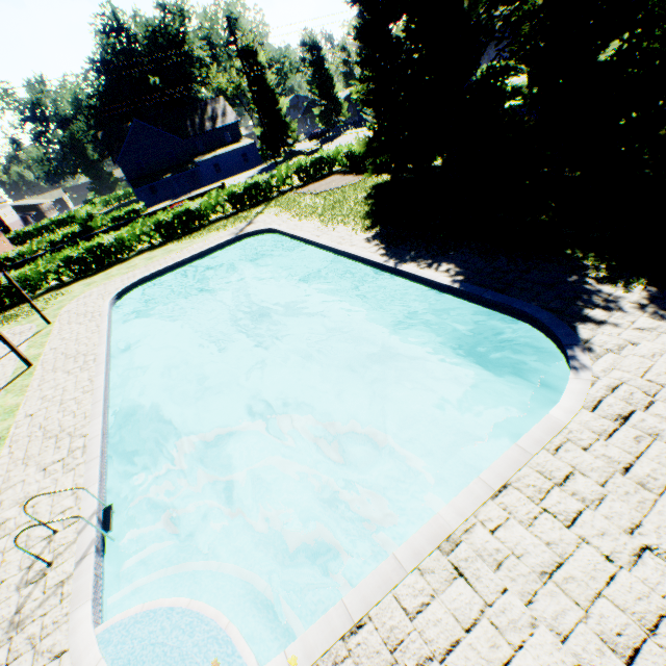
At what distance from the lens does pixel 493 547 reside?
4230mm

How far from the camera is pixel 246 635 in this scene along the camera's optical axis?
4.58 m

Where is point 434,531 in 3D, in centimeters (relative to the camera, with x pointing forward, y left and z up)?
(453, -138, -270)

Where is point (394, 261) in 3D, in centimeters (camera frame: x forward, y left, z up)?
(1168, -217, 250)

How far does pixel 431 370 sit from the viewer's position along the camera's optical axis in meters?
10.0

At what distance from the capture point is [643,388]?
5.41 meters

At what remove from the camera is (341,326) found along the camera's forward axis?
1384 cm

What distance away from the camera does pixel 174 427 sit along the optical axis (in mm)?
11570

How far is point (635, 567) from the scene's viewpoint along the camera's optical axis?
3.73 metres

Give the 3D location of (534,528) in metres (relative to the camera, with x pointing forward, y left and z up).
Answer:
(4.29, -2.59, -2.51)

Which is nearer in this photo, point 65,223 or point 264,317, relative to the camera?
point 264,317

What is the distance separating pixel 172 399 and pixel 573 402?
509 inches

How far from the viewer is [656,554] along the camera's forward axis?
12.4 feet

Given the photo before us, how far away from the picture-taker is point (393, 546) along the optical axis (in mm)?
5715

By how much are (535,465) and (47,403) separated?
13.1 metres

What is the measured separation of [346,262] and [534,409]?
9.13 meters

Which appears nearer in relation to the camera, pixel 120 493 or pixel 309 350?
pixel 120 493

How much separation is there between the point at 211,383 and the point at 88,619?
8.74m

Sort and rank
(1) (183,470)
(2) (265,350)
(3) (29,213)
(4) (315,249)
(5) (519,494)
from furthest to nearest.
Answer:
(3) (29,213) > (4) (315,249) > (2) (265,350) > (1) (183,470) > (5) (519,494)

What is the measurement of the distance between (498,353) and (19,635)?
11.0 metres

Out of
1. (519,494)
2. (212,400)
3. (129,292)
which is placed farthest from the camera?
(129,292)

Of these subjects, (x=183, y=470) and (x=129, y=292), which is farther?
(x=129, y=292)

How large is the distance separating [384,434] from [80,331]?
1426 cm
